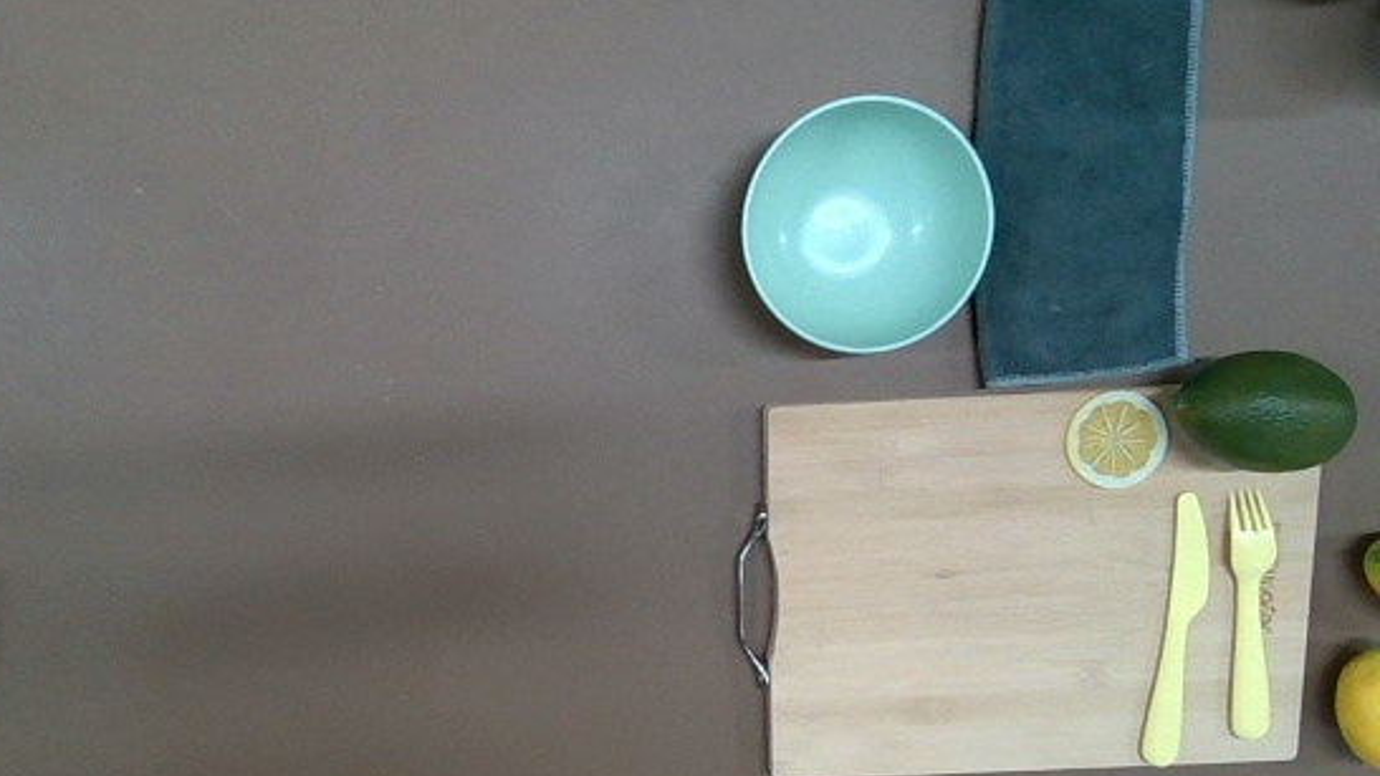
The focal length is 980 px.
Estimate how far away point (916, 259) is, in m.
0.549
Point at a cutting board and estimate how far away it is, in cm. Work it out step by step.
Position in the image: (971, 595)
Edges: (776, 590), (1309, 571)
Apparent size = sqrt((1309 - 776)^2 + (590 - 571)^2) = 533 px
Real size ≈ 32.3 cm
Depth = focal length * real size / apparent size = 980 * 32.3 / 533 = 59.4 cm
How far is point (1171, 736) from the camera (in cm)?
60.1
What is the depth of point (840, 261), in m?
0.562
